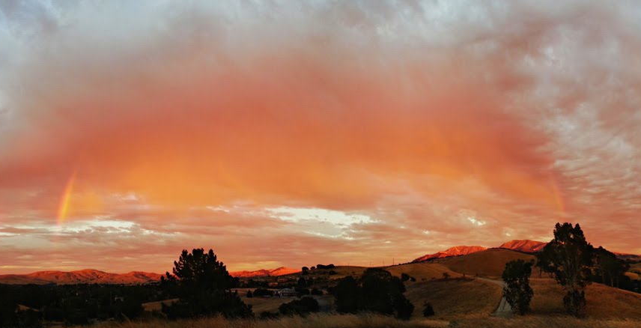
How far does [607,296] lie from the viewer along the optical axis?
204 feet

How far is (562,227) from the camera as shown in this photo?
160 ft

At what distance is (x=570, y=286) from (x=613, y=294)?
20.0 m

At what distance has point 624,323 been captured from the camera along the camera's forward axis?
53.2ft

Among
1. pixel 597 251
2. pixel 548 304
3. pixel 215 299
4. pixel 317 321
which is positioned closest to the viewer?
pixel 317 321

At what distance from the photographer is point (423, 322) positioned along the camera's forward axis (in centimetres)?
2930

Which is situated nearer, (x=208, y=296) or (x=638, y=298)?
(x=208, y=296)

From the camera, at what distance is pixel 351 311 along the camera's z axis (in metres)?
41.7

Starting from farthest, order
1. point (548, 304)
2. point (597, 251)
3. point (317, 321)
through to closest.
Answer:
point (548, 304) → point (597, 251) → point (317, 321)

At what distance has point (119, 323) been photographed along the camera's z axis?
15.6 metres

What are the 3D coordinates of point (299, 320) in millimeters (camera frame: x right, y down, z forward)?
(-968, 7264, 18925)

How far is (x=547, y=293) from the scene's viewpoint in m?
67.7

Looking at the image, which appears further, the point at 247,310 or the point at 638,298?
the point at 638,298

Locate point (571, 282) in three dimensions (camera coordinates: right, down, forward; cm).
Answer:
(3211, 1523, 5072)

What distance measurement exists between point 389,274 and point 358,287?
5.77m

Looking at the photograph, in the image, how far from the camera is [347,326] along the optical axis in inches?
766

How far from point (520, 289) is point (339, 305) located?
25.2 m

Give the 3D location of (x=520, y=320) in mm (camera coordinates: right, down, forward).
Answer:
(9447, 7447, 18886)

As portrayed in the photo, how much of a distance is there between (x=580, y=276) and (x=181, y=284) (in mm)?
47450

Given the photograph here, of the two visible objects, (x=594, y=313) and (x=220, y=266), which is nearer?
(x=220, y=266)

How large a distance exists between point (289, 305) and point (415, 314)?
2499 centimetres

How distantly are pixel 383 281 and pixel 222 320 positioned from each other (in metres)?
34.5

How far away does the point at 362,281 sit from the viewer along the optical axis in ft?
162
